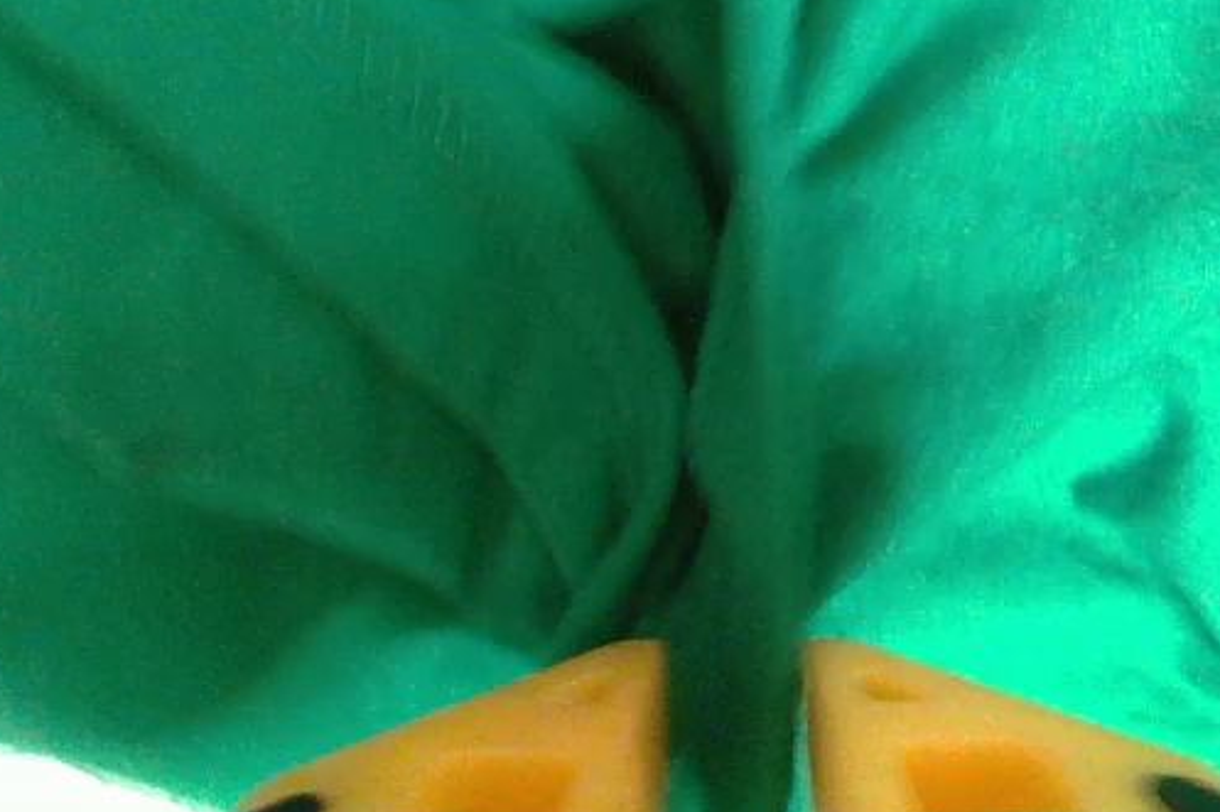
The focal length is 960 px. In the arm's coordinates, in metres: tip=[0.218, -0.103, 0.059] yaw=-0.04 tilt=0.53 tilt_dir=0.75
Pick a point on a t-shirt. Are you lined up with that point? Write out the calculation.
T-shirt: at (735, 724)
Spot straight below the gripper: (736, 682)
Error right in the image: about 0.000 m
Error up in the image: about -0.005 m
Image right, in the arm's axes = (cos(yaw), sin(yaw)) = (cos(-0.04), sin(-0.04)) = (0.999, -0.040)
Image up, in the arm's axes = (-sin(yaw), cos(yaw)) = (0.040, 0.999)
Move = error right * image right + error up * image up = 0.000 * (0.999, -0.040) + (-0.005) * (0.040, 0.999) = (0.000, -0.005) m
New position = tip + move = (0.218, -0.103) + (0.000, -0.005) = (0.218, -0.108) m
Length of the move = sqrt(0.000^2 + (-0.005)^2) = 0.005 m
Lined up (within 0.02 m)? 0.005 < 0.02, so yes
